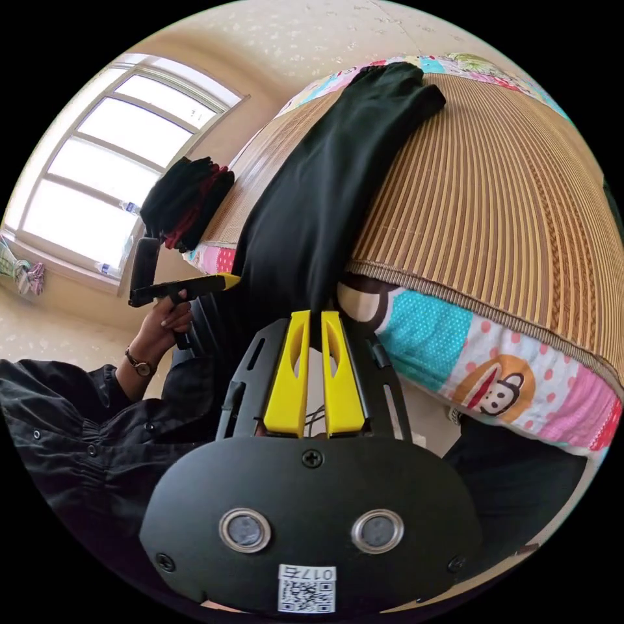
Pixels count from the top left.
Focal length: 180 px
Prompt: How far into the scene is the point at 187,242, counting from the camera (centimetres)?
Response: 52.1 cm

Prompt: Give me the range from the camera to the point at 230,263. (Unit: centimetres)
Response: 31.9 cm

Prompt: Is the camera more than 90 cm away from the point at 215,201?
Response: No

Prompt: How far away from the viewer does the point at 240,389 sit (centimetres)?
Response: 7.1 cm

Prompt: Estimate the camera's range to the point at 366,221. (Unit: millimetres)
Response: 161 mm

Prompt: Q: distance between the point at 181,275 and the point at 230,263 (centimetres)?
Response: 122.2 cm

